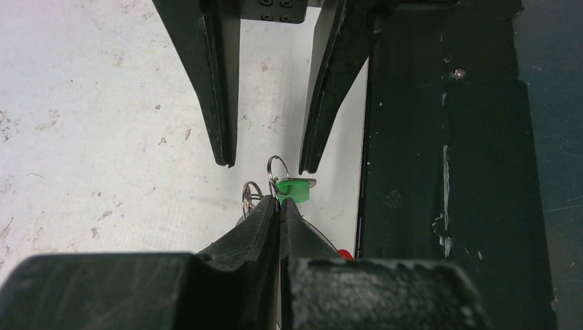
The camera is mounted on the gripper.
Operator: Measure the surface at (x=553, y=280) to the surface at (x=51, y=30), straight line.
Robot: 52.2 centimetres
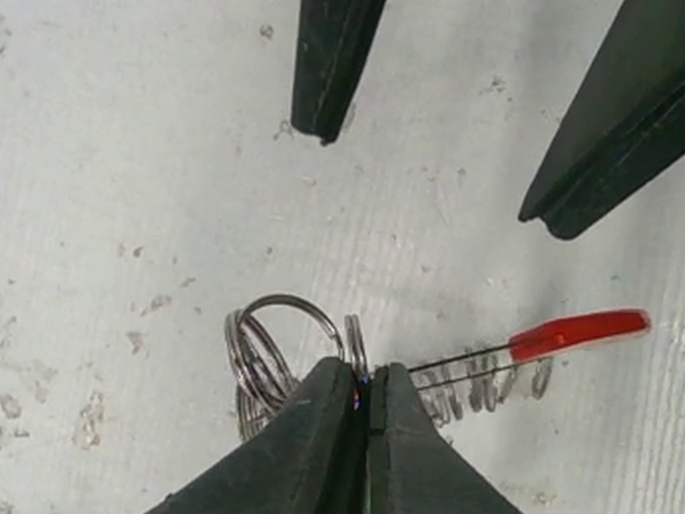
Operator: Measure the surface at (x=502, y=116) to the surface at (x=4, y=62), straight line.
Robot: 19.1 centimetres
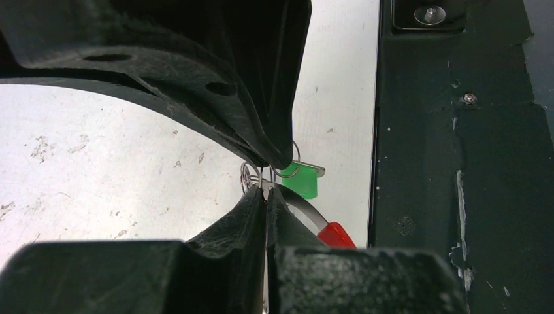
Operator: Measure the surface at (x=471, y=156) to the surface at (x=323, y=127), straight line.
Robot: 12.4 centimetres
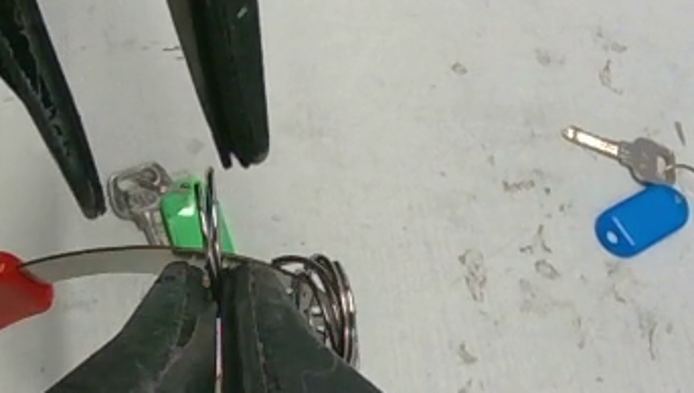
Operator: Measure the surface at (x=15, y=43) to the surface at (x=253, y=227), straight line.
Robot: 20.4 centimetres
